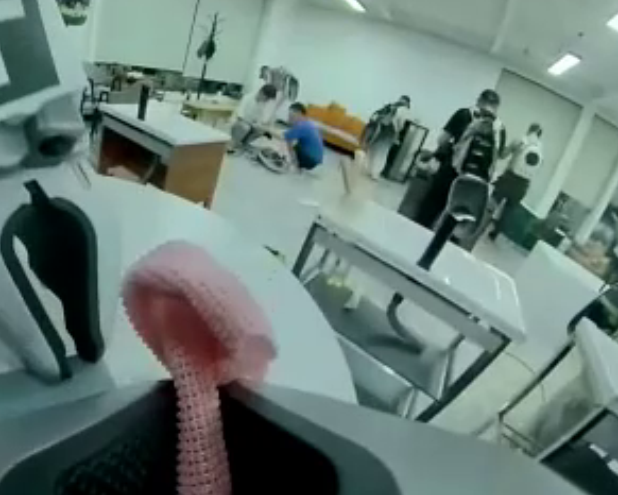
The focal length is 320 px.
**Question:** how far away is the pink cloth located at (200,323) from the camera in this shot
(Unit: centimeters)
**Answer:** 9.8

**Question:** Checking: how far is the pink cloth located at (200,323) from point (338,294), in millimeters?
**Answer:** 1377

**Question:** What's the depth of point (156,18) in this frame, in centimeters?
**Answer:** 341.6

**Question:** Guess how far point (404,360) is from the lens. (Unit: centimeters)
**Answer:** 125.3

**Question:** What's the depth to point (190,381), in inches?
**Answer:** 3.8

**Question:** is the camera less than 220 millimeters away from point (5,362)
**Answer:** Yep

